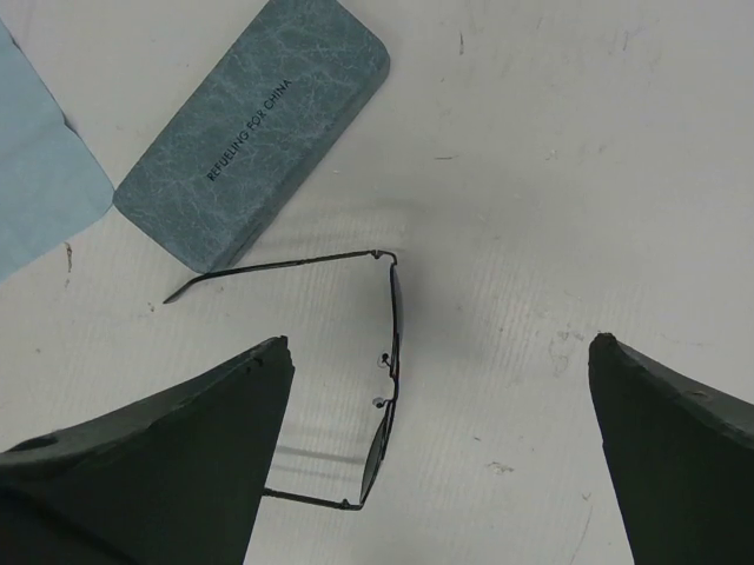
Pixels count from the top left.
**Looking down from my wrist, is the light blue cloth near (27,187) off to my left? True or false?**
true

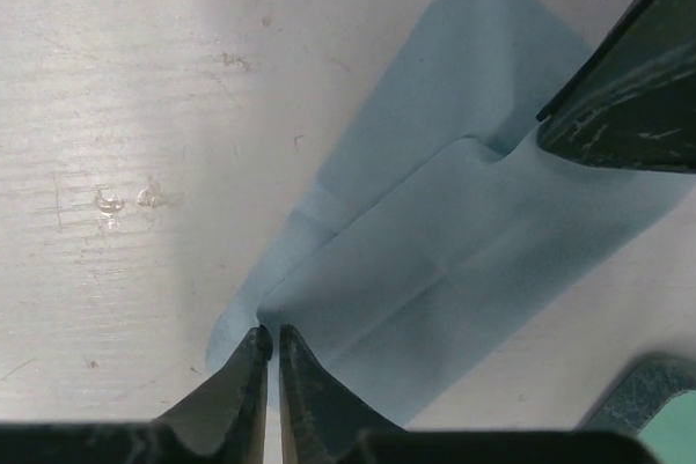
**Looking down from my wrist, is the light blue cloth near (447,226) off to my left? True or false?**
false

